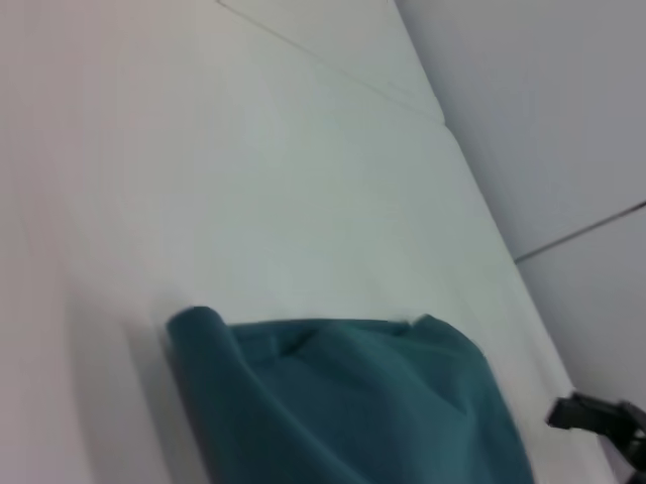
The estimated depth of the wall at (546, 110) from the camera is 805mm.
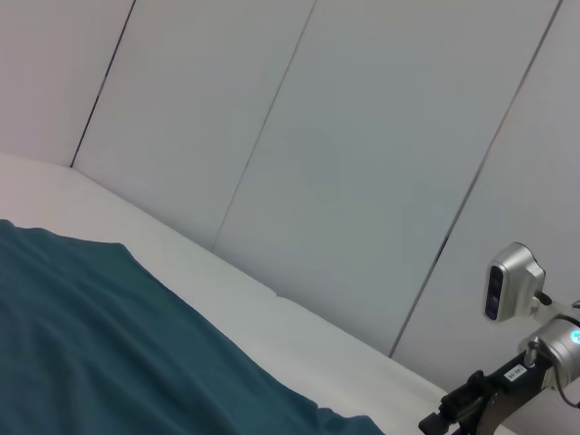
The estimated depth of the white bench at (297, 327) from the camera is 850mm.
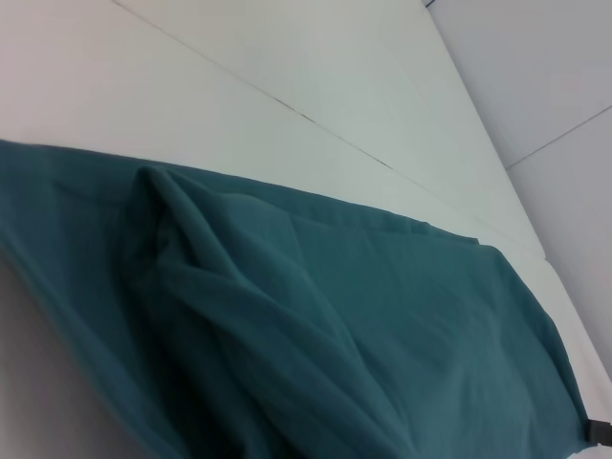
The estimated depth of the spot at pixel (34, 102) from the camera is 261mm.
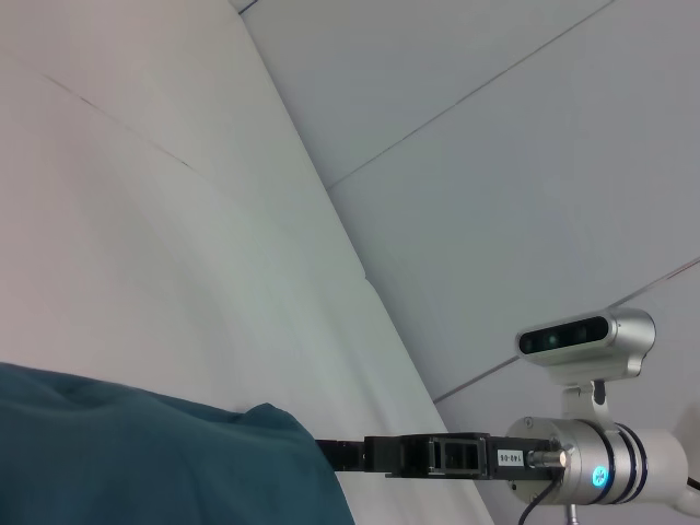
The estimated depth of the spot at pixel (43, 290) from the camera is 324mm.
